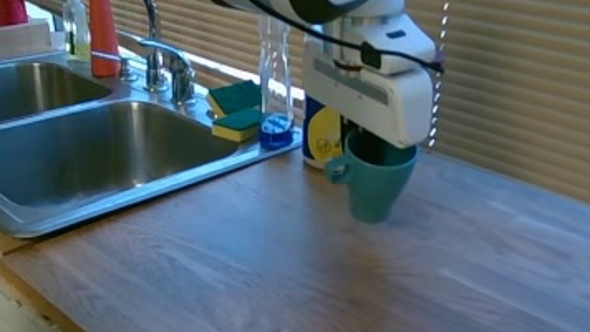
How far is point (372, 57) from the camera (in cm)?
64.7
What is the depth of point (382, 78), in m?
0.654
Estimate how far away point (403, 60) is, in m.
0.629
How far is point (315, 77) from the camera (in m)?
0.781
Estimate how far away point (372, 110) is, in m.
0.703
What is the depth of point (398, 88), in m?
0.641
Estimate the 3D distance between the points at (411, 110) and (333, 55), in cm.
10.6
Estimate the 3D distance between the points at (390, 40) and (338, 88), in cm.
11.1
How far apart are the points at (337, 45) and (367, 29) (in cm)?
3.8
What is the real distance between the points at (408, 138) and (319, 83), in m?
0.168
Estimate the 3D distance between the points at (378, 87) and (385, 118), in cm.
3.3
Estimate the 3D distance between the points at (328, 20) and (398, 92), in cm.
10.4
